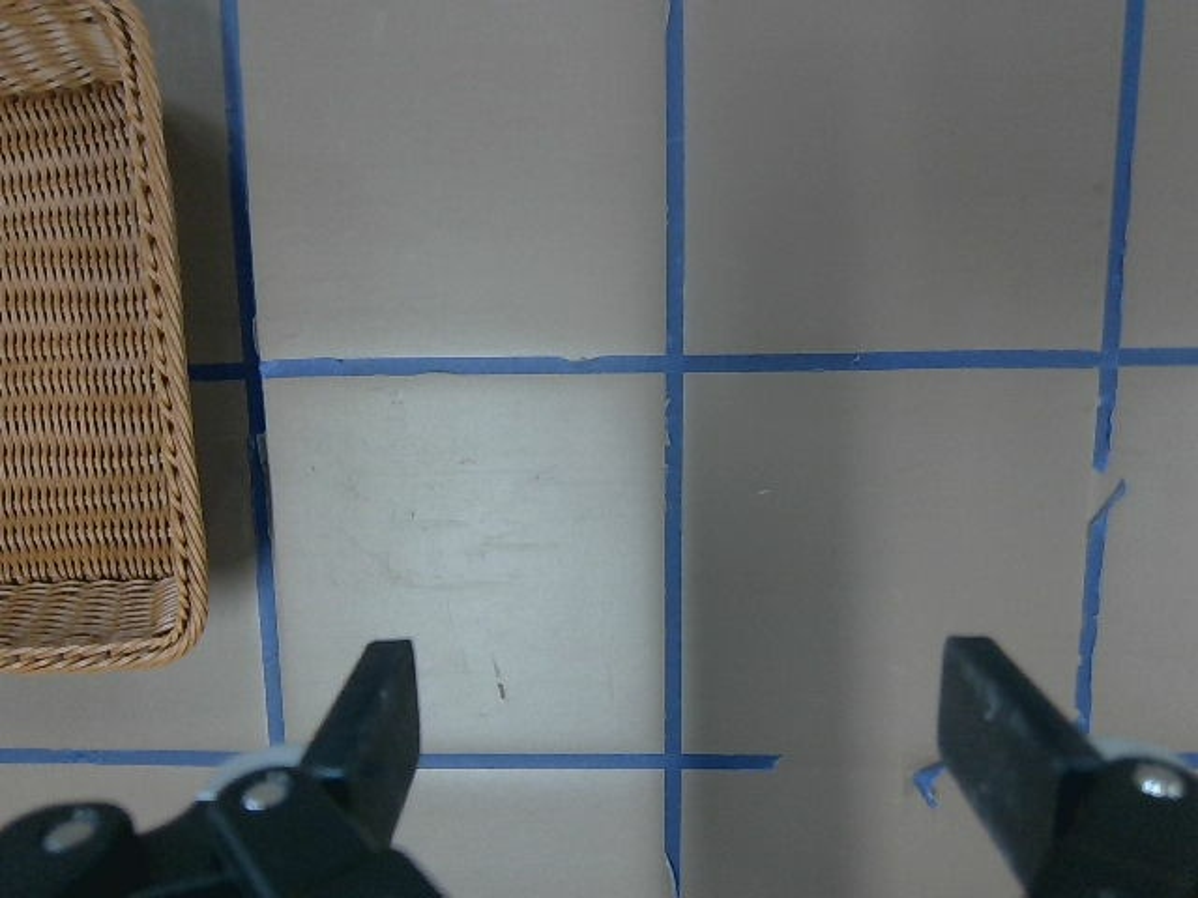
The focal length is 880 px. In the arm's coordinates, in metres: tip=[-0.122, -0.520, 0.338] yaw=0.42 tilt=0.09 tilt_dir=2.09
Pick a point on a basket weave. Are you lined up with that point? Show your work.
Basket weave: pixel (102, 534)
Spot straight below the gripper: (654, 443)
Gap right in the picture ≈ -0.309 m
Gap up in the picture ≈ -0.046 m
Picture right, in the arm's axes = (cos(yaw), sin(yaw)) = (cos(0.42), sin(0.42)) = (0.913, 0.408)
Picture up, in the arm's axes = (-sin(yaw), cos(yaw)) = (-0.408, 0.913)
Move = gap right * picture right + gap up * picture up = -0.309 * (0.913, 0.408) + (-0.046) * (-0.408, 0.913) = (-0.263, -0.168) m
Target = tip + move = (-0.122, -0.520) + (-0.263, -0.168) = (-0.385, -0.688) m
Length of the move = sqrt((-0.263)^2 + (-0.168)^2) = 0.312 m
Lined up (within 0.02 m)? 0.312 >= 0.02, so no
